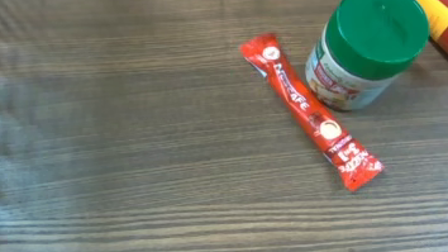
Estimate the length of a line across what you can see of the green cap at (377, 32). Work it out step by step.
Physical size ≈ 6.1 cm
Edges: (339, 6), (413, 57)
Size in the image = √((413 - 339)² + (57 - 6)²) = 90 px
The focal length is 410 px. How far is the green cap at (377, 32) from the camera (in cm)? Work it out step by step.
Distance from the camera = focal length × physical size / size in the image = 410 × 6.1 / 90 = 27.8 cm
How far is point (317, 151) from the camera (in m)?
0.341
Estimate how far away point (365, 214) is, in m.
0.326
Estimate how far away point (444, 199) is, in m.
0.332
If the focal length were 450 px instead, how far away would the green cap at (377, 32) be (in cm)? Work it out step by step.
Distance from the camera = focal length × physical size / size in the image = 450 × 6.1 / 90 = 30.5 cm
